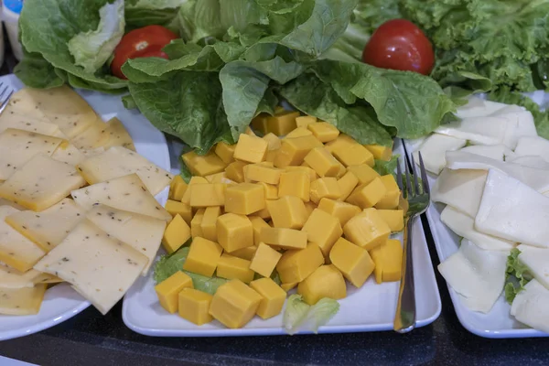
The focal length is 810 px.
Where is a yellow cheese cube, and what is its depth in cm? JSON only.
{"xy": [234, 304], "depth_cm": 61.4}
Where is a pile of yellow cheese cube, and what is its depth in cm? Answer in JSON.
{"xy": [280, 220], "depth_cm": 67.7}
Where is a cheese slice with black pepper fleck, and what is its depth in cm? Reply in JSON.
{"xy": [94, 264], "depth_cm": 63.5}
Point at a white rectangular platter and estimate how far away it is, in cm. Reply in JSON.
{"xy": [348, 317], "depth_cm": 63.0}
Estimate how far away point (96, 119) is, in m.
0.815
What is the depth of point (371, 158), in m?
0.751
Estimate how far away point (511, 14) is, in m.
0.869
